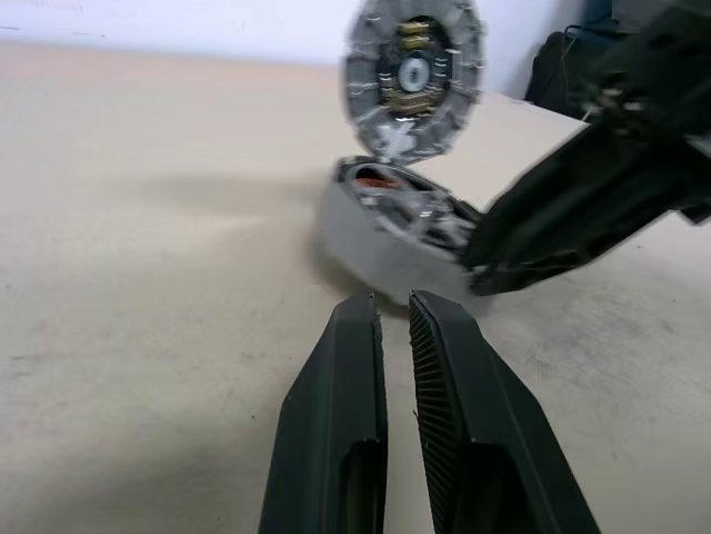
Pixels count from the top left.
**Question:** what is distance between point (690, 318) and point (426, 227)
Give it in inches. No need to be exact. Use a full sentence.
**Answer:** As the crow flies, point (690, 318) to point (426, 227) is 6 inches.

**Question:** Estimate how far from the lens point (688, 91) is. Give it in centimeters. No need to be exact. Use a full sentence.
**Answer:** The camera sees point (688, 91) at a depth of 11 centimeters.

